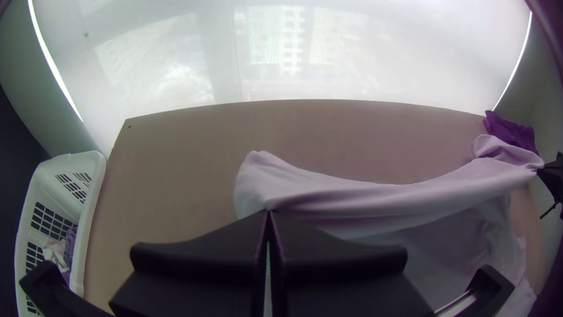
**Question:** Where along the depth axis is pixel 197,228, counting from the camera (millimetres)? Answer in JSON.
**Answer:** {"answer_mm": 220}

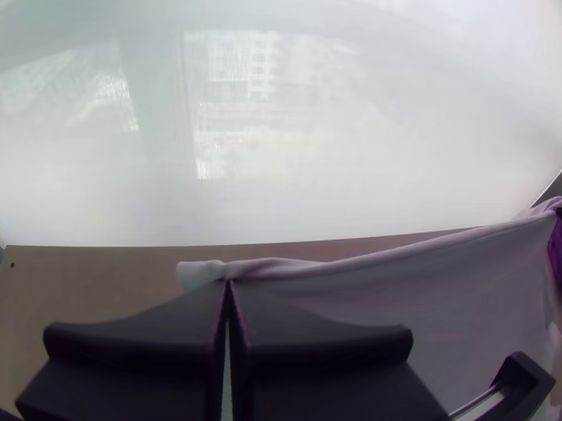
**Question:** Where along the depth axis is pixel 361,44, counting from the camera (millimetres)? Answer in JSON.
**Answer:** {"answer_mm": 324}

